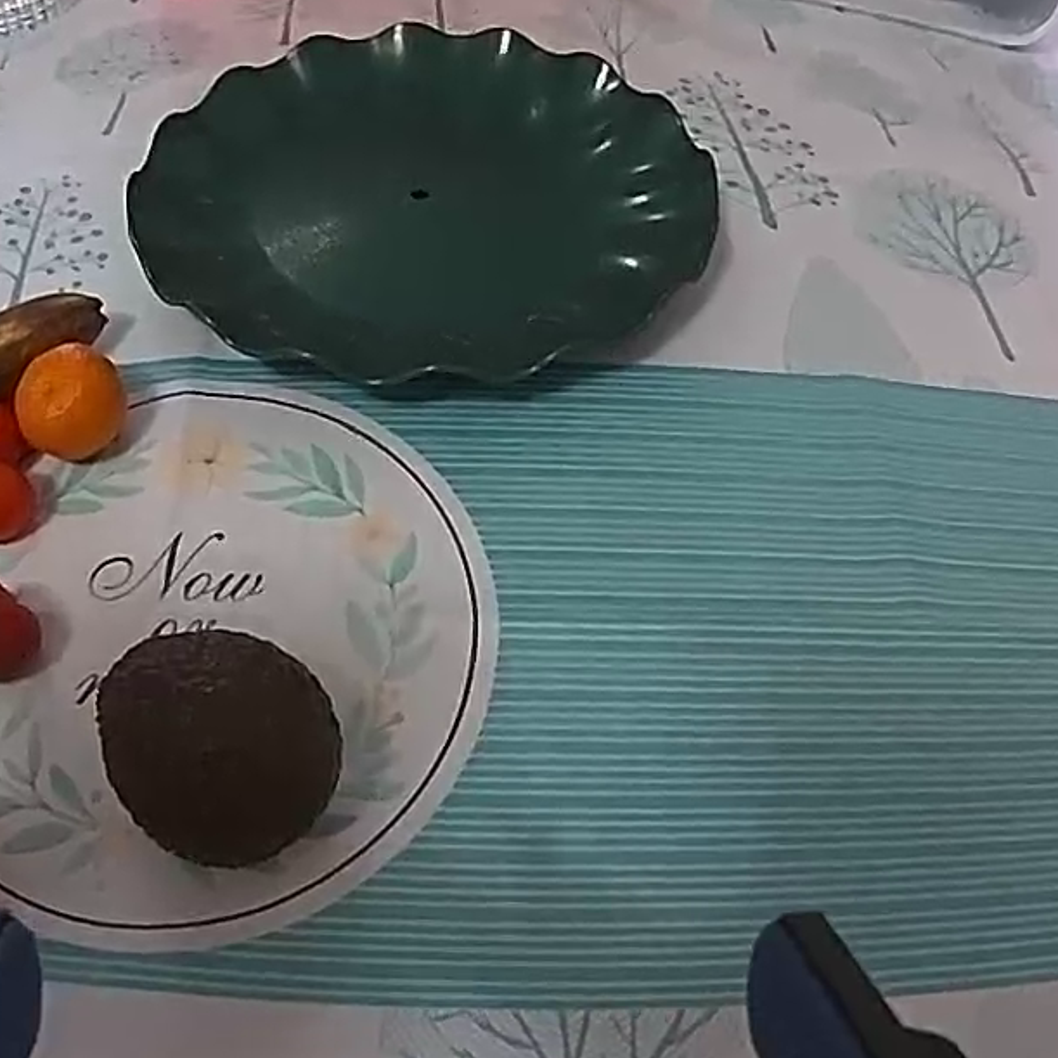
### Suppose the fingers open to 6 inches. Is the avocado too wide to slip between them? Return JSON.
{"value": false}

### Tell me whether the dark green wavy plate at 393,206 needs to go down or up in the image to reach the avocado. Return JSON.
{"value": "down"}

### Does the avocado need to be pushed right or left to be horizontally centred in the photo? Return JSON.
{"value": "right"}

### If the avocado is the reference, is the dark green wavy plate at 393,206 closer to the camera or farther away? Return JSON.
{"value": "farther"}

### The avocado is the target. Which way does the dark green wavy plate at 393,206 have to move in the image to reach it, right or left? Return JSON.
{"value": "left"}

